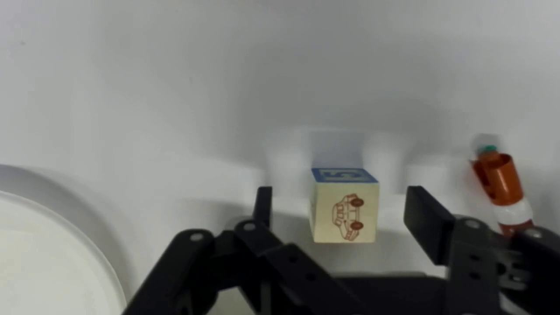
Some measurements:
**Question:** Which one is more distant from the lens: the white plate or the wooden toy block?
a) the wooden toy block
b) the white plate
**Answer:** b) the white plate

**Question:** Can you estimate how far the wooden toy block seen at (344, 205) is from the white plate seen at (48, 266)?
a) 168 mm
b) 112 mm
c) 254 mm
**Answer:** a) 168 mm

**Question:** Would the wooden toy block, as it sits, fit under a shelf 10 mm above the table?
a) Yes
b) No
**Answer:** b) No

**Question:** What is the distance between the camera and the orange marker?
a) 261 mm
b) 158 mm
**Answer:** b) 158 mm

